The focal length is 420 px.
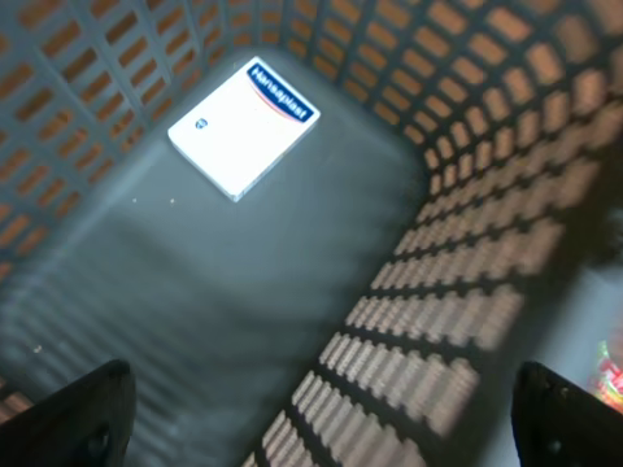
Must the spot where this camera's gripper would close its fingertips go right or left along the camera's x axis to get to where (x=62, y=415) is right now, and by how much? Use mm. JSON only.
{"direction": "left", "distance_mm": 43}

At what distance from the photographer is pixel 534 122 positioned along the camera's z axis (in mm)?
261

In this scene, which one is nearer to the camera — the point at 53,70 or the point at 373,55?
the point at 53,70

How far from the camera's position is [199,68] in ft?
1.186

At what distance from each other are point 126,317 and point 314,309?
0.152 metres

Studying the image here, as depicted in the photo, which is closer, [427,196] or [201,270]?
[201,270]

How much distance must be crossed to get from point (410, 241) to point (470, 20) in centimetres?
16.7

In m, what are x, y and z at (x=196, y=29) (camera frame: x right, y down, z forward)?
(-0.089, -0.158, 0.326)

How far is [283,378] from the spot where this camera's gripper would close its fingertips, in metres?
0.265

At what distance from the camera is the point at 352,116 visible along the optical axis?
40.1 centimetres

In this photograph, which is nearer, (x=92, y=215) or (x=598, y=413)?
(x=598, y=413)

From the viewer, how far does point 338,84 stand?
394mm

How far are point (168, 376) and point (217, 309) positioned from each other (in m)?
0.064

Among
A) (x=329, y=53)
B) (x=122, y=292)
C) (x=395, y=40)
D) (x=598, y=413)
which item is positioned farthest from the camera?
(x=329, y=53)

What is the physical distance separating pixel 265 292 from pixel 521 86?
24.5 cm

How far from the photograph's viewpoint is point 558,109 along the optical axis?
0.242m

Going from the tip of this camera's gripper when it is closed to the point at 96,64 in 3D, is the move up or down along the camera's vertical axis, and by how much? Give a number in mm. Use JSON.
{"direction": "up", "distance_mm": 138}

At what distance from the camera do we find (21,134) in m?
0.244

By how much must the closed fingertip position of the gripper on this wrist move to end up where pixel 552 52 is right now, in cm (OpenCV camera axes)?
(14.3, -14.2, 15.1)

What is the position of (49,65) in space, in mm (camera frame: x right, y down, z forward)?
(-143, -92, 231)

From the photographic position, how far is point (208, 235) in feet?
1.184

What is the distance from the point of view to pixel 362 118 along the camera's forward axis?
1.319ft

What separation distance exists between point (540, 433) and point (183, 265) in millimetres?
313

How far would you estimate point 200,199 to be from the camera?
36.6cm

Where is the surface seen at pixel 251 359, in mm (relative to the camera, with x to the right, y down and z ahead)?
(-49, 103, 345)

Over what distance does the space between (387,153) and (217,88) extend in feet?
0.551

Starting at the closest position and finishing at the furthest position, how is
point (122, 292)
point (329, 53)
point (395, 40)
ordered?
1. point (395, 40)
2. point (122, 292)
3. point (329, 53)
